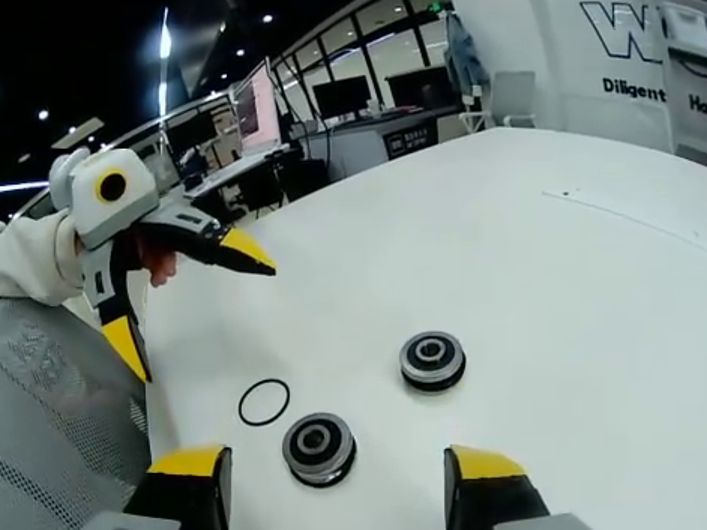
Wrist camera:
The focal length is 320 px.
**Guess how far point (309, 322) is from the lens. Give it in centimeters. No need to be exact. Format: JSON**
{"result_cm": 29}

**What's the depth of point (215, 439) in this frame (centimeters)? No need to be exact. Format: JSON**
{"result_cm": 19}

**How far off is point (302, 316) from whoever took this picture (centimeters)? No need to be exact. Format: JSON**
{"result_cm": 30}

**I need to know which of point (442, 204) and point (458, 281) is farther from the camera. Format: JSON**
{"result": "point (442, 204)"}

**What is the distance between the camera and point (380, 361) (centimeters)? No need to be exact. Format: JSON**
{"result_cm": 22}

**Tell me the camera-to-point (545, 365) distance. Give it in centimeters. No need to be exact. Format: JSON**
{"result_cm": 18}

